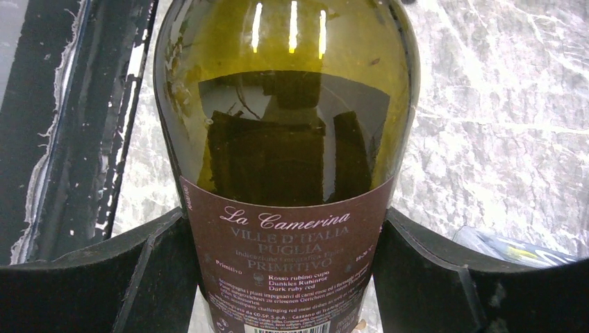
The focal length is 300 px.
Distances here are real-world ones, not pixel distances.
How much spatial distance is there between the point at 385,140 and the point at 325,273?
40 millimetres

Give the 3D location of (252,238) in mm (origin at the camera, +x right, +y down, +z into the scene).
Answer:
(-12, 18, 75)

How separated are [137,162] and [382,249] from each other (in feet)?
0.786

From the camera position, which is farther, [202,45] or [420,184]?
[420,184]

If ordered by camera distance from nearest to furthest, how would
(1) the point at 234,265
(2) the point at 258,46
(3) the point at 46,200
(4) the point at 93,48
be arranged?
(2) the point at 258,46, (1) the point at 234,265, (3) the point at 46,200, (4) the point at 93,48

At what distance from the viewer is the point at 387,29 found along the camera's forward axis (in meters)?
0.071

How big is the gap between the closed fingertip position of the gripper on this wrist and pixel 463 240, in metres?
0.145

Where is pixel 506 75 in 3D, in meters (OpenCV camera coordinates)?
(0.192, -0.083, 0.277)

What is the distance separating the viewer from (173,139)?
2.96 inches

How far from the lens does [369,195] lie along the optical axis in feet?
0.255

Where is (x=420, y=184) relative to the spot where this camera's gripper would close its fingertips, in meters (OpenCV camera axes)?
(0.111, -0.002, 0.114)

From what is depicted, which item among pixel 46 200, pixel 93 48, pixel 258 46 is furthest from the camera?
pixel 93 48

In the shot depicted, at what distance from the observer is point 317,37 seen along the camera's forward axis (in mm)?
63

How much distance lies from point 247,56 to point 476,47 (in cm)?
29.4

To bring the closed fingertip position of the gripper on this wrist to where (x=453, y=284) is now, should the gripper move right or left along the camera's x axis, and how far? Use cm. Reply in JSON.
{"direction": "right", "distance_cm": 3.6}

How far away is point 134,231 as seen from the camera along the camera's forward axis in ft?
0.319

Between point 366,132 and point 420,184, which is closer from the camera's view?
point 366,132

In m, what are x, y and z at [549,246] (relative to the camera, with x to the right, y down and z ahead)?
(0.213, 0.070, 0.254)

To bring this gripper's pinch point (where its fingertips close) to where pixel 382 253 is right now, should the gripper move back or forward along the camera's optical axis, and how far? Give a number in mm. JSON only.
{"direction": "back", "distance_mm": 39}

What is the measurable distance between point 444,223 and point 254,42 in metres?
0.249

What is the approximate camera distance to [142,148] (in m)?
0.271

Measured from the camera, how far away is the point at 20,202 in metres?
0.260

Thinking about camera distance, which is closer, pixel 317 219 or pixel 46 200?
pixel 317 219

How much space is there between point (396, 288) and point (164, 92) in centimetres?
8.8

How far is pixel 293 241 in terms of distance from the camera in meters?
0.075

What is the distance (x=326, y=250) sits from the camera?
0.079m

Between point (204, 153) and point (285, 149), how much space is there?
1.9 cm
